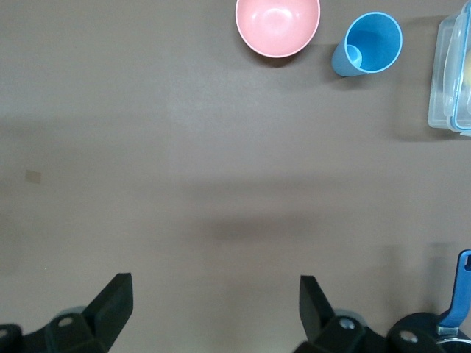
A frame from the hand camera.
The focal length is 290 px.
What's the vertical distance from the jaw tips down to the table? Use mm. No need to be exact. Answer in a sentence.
The drop is 390 mm.
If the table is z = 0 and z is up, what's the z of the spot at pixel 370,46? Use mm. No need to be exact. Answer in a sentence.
It's 37 mm up.
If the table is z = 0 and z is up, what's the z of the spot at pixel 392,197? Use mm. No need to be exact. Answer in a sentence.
Its height is 0 mm.
